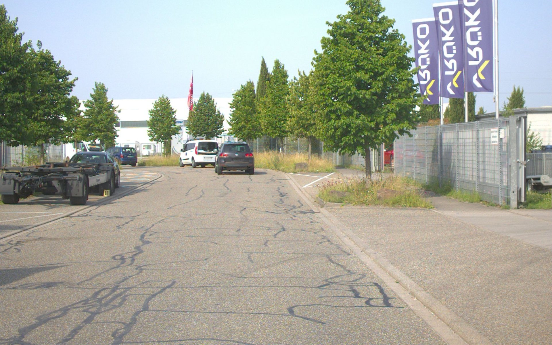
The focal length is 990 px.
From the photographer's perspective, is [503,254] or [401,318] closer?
[401,318]

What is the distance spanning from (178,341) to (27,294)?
345 cm

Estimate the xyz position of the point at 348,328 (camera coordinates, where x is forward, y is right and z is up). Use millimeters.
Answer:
(8741, 656, -1407)

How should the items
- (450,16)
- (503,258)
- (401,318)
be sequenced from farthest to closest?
(450,16)
(503,258)
(401,318)

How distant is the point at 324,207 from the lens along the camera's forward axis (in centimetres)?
2597

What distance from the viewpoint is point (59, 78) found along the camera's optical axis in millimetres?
38098

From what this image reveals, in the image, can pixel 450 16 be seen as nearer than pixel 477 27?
No

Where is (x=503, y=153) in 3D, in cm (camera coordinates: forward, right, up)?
(2520, 588, 40)

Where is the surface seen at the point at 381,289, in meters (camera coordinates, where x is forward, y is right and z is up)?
(11.23, 1.22, -1.36)

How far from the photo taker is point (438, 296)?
34.2ft

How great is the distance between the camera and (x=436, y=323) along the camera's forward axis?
8.91 metres

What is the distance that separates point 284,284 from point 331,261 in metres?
2.59

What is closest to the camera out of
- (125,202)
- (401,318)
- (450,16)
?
(401,318)

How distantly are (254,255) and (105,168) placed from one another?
60.9 ft

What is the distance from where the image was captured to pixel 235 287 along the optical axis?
37.3ft

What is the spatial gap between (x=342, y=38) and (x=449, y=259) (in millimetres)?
14510

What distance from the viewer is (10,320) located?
9.21 meters

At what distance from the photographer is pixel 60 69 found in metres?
38.8

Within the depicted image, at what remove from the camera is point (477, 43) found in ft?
90.4

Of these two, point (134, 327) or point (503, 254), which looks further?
point (503, 254)

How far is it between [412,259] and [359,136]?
1273 centimetres

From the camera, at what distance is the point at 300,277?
482 inches

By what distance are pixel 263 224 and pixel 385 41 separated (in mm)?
8943
